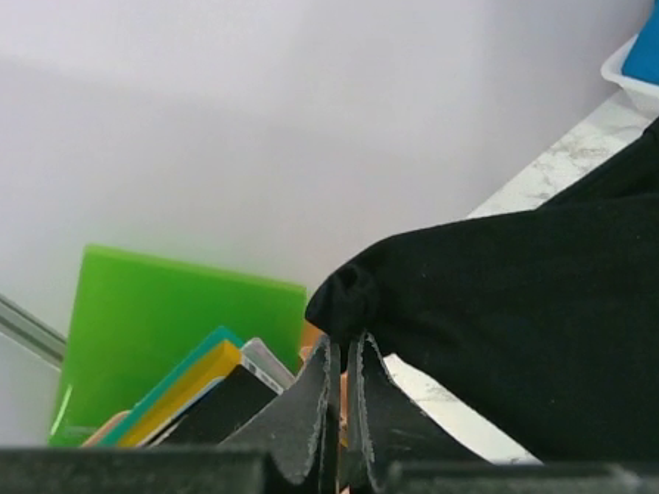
If I'm looking through this camera, how far away is the spot at <39, 425>? Round it. Answer: approx. 68 cm
What depth would a depth sensor at the camera report for the spot at <272, 272>? Round it. Answer: approx. 88 cm
The spot at <263, 42> vs the spot at <510, 158>: is the first one farther from the camera? True or false? Answer: false
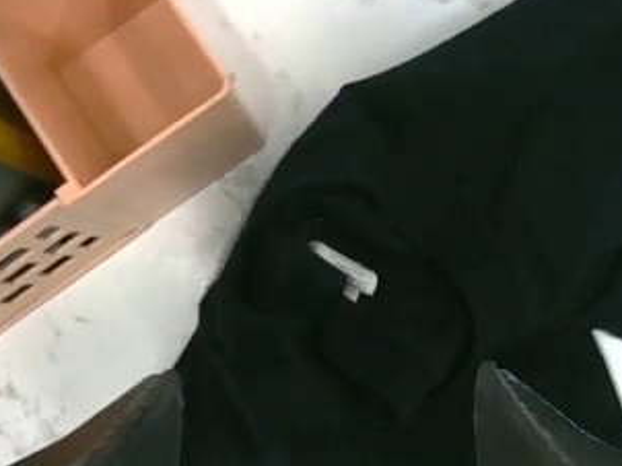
If I'm looking through this camera, how far away is the spot at <198, 287>? Round it. Answer: approx. 36 cm
What depth would a depth sensor at the camera report for the spot at <538, 260>? Round it. Answer: approx. 33 cm
The spot at <87, 454> vs the spot at <244, 46>: is the first one farther from the camera? True or false? Answer: false
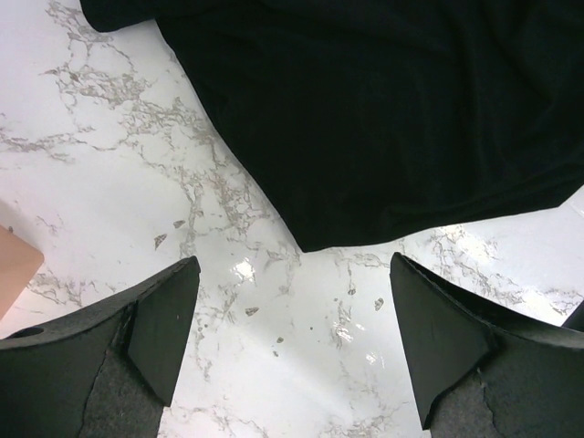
If I'm looking through this camera, how far away is the spot at <338, 300>? Round it. Answer: approx. 29 cm
What depth would a depth sensor at the camera report for the spot at <323, 265>? Round it. Answer: approx. 29 cm
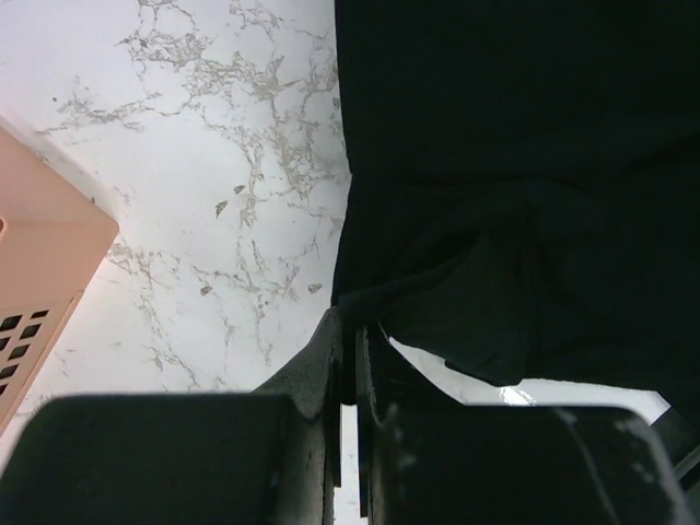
If I'm looking through this camera, how far away is the spot at <531, 350>? Round it. Answer: approx. 26 cm
What depth would a depth sensor at the camera report for the spot at <560, 58>? Round it. Answer: approx. 25 cm
